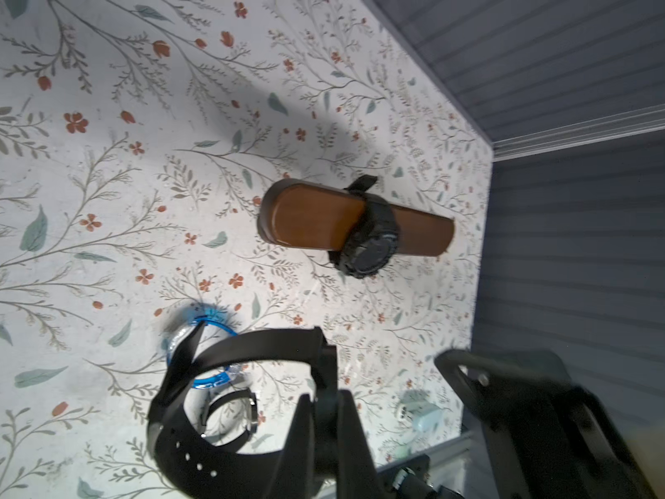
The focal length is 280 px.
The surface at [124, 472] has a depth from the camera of 25.4 centimeters.
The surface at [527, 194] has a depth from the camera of 76.4 centimeters.
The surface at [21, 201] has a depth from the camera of 20.4 centimeters.
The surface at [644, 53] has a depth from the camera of 50.3 centimeters.
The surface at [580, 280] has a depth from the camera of 65.3 centimeters.
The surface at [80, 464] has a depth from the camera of 23.3 centimeters.
